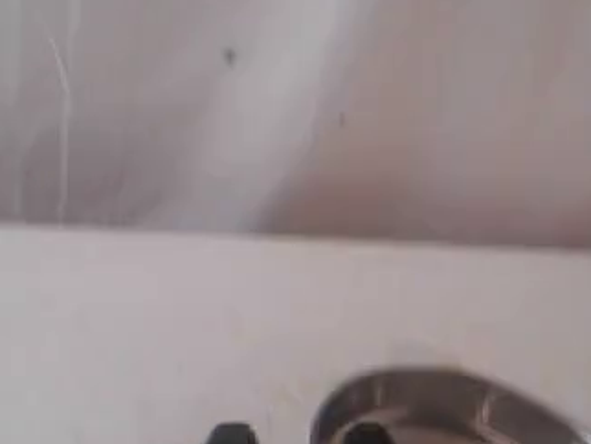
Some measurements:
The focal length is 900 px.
Which is nearer in depth, the spot at <301, 305> or the spot at <580, 285>?
Answer: spot at <301, 305>
What's the range from the camera to the spot at <140, 371>? Use cm. Round it. Just the number.
Answer: 60
Distance of the spot at <457, 237> from the lens? Use cm. Round it. Just the number.
Answer: 94
Estimate the camera's range to the spot at <446, 305>. Use cm. Round it. Just the number.
Answer: 77
Distance between the spot at <580, 285> and the spot at <301, 305> please
Use cm. Round it. Just the number.
Answer: 30
Distance of the spot at <426, 351> from the lens? Use cm. Round it. Just the number.
Answer: 70
At what distance from the camera does the spot at <562, 122> appear? Use cm. Round it. Just the number.
Answer: 90
